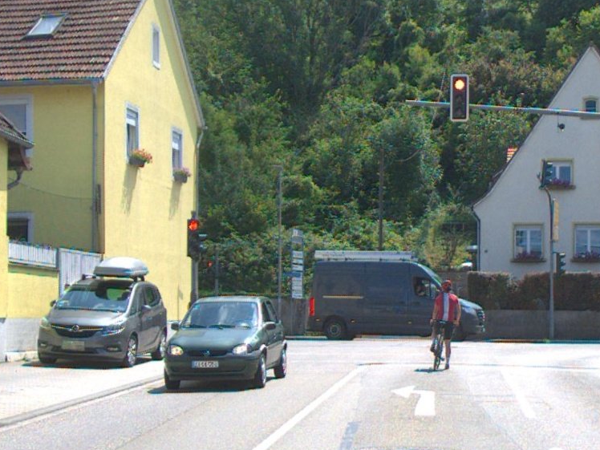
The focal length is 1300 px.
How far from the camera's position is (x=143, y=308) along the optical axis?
25924 mm

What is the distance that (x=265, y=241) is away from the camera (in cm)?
5610

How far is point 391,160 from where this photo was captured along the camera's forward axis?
75089mm

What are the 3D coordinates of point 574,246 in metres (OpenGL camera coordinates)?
(11.80, -0.89, -55.22)

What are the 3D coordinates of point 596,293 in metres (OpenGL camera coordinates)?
(11.41, -2.51, -49.50)

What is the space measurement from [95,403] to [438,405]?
16.2ft

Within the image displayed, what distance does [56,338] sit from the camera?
24780 millimetres

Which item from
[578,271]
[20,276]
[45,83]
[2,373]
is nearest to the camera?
[2,373]

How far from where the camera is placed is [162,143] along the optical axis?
117 feet

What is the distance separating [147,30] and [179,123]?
11.7 feet

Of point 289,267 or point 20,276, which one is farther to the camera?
point 289,267

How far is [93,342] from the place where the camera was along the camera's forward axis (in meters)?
24.6

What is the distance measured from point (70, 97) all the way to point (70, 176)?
181 centimetres

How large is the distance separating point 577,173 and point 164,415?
41589 millimetres

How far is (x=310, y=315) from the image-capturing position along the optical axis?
144 ft

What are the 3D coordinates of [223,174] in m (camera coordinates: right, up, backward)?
(-3.47, 2.19, -59.37)

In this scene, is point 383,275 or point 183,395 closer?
point 183,395

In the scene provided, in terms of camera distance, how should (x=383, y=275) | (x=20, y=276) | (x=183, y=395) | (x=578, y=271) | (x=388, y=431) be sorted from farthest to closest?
1. (x=578, y=271)
2. (x=383, y=275)
3. (x=20, y=276)
4. (x=183, y=395)
5. (x=388, y=431)

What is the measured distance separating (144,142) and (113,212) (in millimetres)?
3220

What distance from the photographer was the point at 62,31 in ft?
109

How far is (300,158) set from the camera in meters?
79.0

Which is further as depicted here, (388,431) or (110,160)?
(110,160)

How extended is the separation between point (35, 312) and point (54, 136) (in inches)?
238
